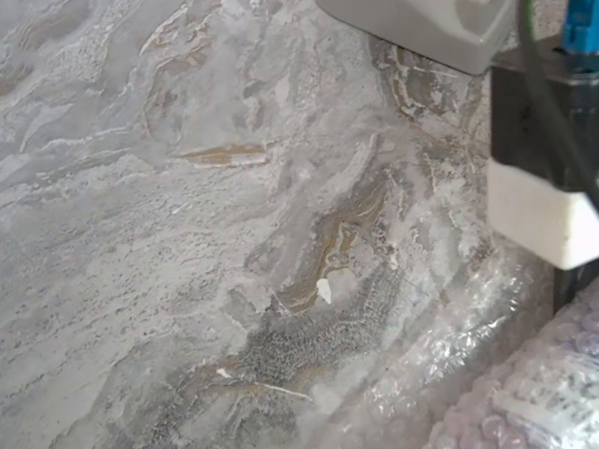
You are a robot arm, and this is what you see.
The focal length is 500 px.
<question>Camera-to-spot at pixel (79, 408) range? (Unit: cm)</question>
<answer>~26.6 cm.</answer>
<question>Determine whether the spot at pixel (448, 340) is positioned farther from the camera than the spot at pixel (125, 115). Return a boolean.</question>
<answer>False</answer>
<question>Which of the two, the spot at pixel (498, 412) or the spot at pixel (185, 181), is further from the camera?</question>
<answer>The spot at pixel (185, 181).</answer>
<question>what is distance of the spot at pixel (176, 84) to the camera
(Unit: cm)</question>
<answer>~31.8 cm.</answer>
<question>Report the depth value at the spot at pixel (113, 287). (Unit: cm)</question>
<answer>~28.3 cm.</answer>
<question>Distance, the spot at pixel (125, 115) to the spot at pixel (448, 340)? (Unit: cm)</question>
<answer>~22.1 cm.</answer>
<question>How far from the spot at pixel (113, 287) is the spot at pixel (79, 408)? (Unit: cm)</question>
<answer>~5.6 cm.</answer>
